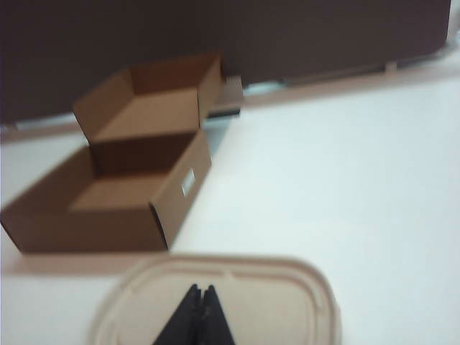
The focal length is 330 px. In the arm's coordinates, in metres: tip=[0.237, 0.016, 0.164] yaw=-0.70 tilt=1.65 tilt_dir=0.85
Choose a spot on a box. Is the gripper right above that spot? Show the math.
Box: pixel (122, 195)
Where the gripper would land: below the image
Gap right in the image ≈ -0.190 m
Gap up in the image ≈ 0.341 m
Image right, in the arm's axes = (cos(yaw), sin(yaw)) = (cos(-0.70), sin(-0.70)) = (0.765, -0.644)
Image up, in the arm's axes = (-sin(yaw), cos(yaw)) = (0.644, 0.765)
Move = gap right * image right + gap up * image up = -0.190 * (0.765, -0.644) + 0.341 * (0.644, 0.765) = (0.074, 0.383) m
New position = tip + move = (0.237, 0.016) + (0.074, 0.383) = (0.311, 0.399) m
Length of the move = sqrt(0.074^2 + 0.383^2) = 0.390 m
Lined up (within 0.02 m)? 0.390 >= 0.02, so no
